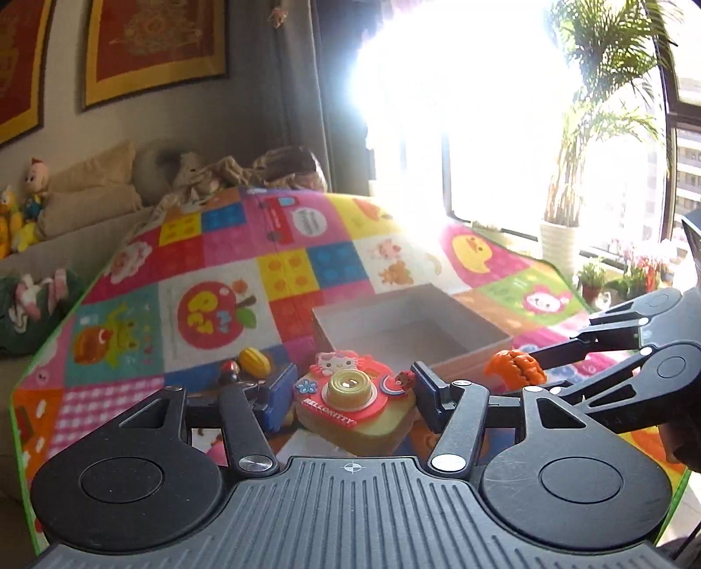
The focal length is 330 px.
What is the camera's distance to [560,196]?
158.2 cm

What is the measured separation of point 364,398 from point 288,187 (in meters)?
0.794

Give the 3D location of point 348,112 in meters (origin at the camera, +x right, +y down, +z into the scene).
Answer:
(-0.013, -0.647, 1.082)

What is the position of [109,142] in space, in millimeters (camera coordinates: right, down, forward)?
(-1037, -623, 1008)

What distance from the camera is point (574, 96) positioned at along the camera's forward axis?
125.5 centimetres

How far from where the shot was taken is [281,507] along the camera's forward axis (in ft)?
0.156

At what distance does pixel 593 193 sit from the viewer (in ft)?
4.711

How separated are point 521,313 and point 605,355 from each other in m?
0.193

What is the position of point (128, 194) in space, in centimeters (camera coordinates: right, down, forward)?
(-85.6, -36.1, 100.5)

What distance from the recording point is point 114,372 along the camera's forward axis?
1.376 ft

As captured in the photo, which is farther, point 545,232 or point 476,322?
point 545,232

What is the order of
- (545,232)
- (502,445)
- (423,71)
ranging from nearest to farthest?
1. (502,445)
2. (545,232)
3. (423,71)

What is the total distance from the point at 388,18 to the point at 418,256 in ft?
7.014

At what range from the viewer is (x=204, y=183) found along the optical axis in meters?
0.827

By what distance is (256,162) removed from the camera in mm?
932

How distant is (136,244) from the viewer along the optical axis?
0.608m

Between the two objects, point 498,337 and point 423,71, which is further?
point 423,71

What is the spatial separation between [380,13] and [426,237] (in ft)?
6.760

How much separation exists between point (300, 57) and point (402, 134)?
2523mm

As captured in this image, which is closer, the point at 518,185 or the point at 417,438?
the point at 417,438

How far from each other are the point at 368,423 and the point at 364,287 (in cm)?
50.5

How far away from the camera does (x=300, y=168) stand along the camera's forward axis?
0.912 metres

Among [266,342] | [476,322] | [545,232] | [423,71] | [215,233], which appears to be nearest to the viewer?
[476,322]
